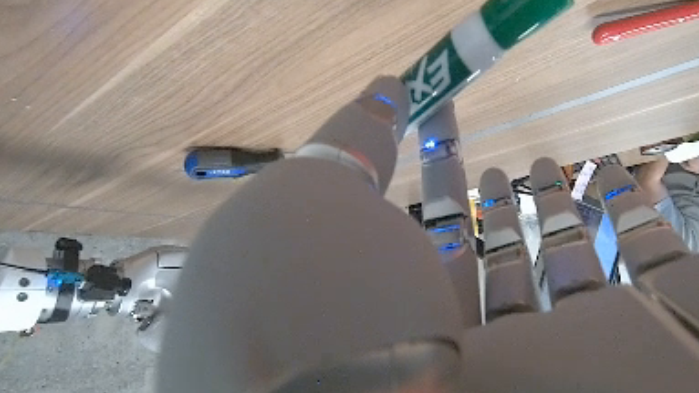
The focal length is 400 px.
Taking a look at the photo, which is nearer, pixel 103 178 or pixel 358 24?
pixel 358 24

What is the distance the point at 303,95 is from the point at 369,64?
0.265 ft

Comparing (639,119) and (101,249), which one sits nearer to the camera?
(639,119)

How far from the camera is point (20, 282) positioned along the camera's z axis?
430 mm

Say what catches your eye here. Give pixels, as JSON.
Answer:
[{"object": "marker", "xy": [486, 21]}]

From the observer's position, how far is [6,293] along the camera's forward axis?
42.3 centimetres

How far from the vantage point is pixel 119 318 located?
98.3 cm

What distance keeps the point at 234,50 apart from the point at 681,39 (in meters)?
0.39

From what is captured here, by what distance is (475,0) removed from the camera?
0.28 m

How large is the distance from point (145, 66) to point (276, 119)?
13.2 centimetres

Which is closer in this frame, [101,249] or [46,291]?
[46,291]

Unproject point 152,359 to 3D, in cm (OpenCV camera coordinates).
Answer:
(-44.7, 35.0, 101.0)

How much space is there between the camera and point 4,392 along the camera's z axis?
0.83 metres

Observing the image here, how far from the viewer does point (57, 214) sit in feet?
2.57

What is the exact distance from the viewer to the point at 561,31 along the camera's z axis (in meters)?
0.32

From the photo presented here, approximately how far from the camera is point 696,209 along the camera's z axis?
1312 millimetres

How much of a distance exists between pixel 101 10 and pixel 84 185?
412mm

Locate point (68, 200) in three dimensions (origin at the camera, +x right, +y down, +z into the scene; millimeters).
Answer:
(-426, 7, 702)
